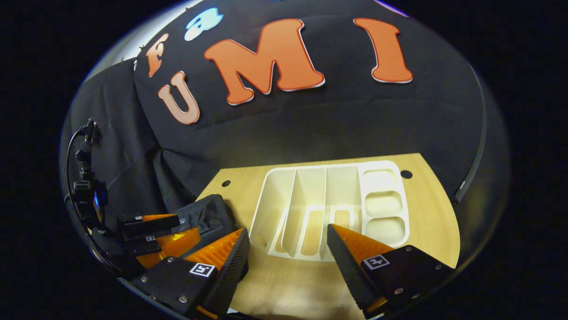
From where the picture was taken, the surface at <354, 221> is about 36.8 cm away.
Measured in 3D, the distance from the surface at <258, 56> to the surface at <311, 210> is 56.4 cm.
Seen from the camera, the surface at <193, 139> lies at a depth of 70.3 cm.
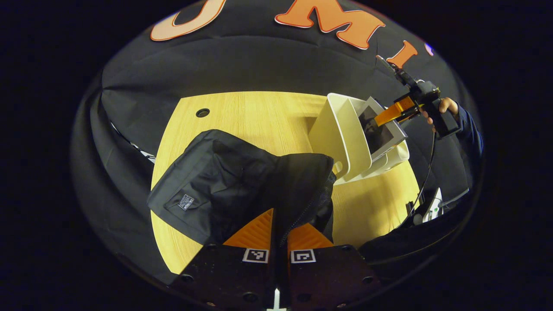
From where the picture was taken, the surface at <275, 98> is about 59.0 cm away.
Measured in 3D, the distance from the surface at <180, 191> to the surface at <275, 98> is 56.9 cm.
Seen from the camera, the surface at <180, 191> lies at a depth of 28.0 cm.
